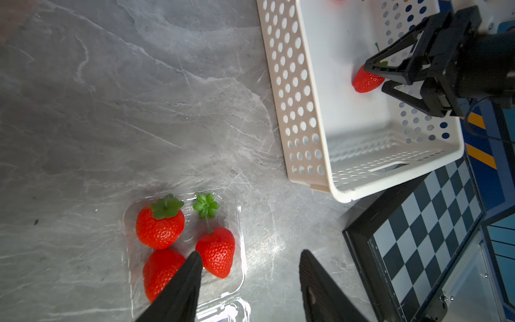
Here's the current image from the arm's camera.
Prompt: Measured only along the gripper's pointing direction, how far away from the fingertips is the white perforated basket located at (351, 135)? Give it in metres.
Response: 0.210 metres

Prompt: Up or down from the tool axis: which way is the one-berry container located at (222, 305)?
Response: down

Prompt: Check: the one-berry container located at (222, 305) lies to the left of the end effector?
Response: yep

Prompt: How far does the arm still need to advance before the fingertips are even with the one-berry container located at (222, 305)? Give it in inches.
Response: 1.8 inches

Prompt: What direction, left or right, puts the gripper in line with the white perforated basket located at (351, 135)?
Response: right

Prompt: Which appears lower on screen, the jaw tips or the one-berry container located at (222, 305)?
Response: the one-berry container located at (222, 305)

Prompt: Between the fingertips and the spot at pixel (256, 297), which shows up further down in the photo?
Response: the spot at pixel (256, 297)

